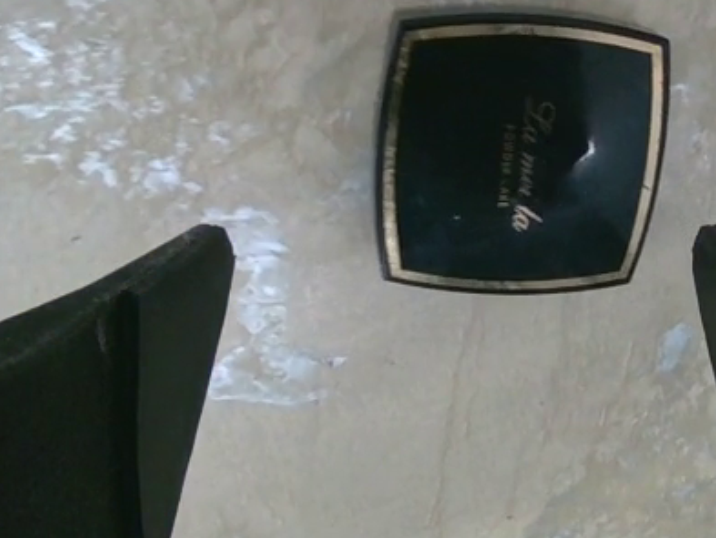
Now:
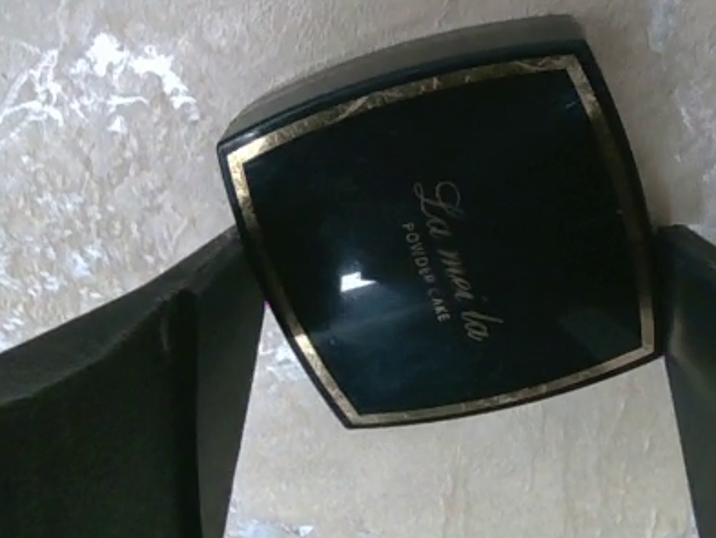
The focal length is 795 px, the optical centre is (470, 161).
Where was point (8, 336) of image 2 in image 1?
[103, 157]
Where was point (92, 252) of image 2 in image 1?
[199, 79]
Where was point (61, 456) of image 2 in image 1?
on the gripper
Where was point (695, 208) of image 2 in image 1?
[683, 71]
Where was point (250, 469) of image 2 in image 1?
[301, 297]
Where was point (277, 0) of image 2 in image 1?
out of view
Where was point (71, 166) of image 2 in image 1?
out of view
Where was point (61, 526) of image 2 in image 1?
on the gripper
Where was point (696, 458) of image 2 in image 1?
on the gripper
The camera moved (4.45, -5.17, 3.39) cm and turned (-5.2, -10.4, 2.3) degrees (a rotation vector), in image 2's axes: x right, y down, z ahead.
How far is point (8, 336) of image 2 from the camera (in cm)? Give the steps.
In image 1: (103, 157)
Lens distortion: small
Corrected for the turn = (103, 157) rotated by (5.2, 10.4, -2.3) degrees = (264, 98)
Parallax in x = 264 - 8 = 256 px
Pixels from centre = 264 - 470 = -206 px
Depth = (focal length * move right - pixels from centre * move ahead) / parallax = (795 * 4.45 - (-206) * 3.39) / 256 = (3537.75 - (-698.34)) / 256 = 4236.09 / 256 = 16.5 cm
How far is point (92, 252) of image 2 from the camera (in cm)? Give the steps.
In image 1: (199, 79)
Lens distortion: small
Corrected for the turn = (199, 79) rotated by (5.2, 10.4, -2.3) degrees = (346, 18)
Parallax in x = 346 - 92 = 254 px
Pixels from centre = 346 - 470 = -124 px
Depth = (focal length * move right - pixels from centre * move ahead) / parallax = (795 * 4.45 - (-124) * 3.39) / 254 = (3537.75 - (-420.36)) / 254 = 3958.11 / 254 = 15.6 cm
